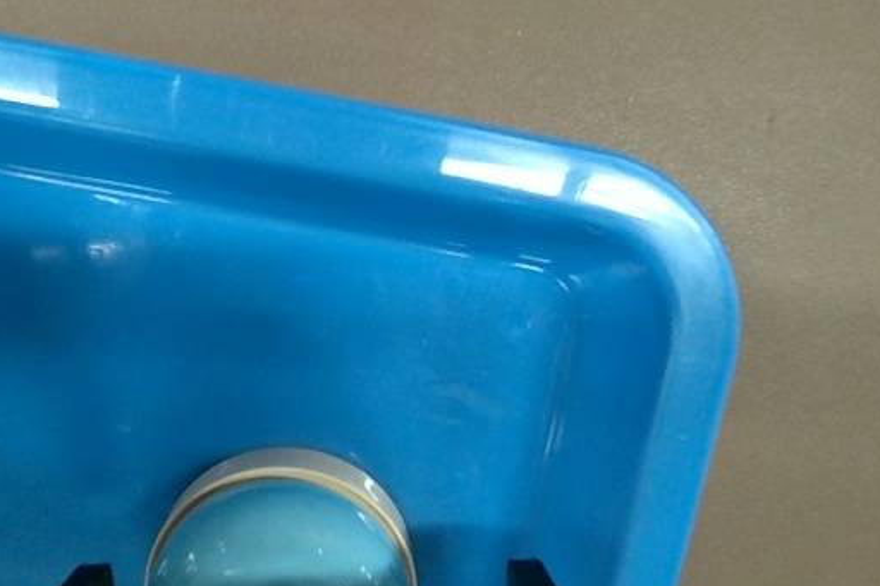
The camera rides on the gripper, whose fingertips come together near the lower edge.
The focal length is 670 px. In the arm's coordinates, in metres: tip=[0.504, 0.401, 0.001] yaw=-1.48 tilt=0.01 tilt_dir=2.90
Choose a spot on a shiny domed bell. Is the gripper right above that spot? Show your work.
Shiny domed bell: pixel (282, 578)
Where the gripper would land: (310, 572)
Gap right in the image: about -0.003 m
Gap up in the image: about 0.014 m
Image right, in the arm's axes = (cos(yaw), sin(yaw)) = (cos(-1.48), sin(-1.48)) = (0.091, -0.996)
Image up, in the arm's axes = (-sin(yaw), cos(yaw)) = (0.996, 0.091)
Move = gap right * image right + gap up * image up = -0.003 * (0.091, -0.996) + 0.014 * (0.996, 0.091) = (0.014, 0.004) m
Goal = tip + move = (0.504, 0.401) + (0.014, 0.004) = (0.518, 0.405) m
Distance to move = sqrt(0.014^2 + 0.004^2) = 0.015 m
Lined up (within 0.02 m)? 0.015 < 0.02, so yes
